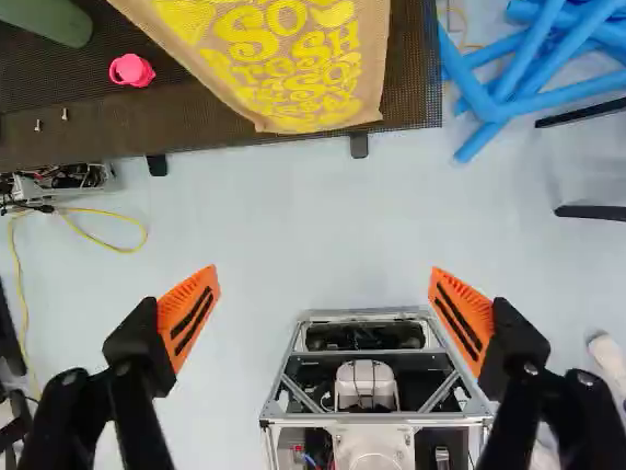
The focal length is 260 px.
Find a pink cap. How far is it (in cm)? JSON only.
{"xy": [131, 70], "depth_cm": 44.0}
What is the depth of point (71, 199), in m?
1.227
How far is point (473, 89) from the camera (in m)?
0.865
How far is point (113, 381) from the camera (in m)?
0.099
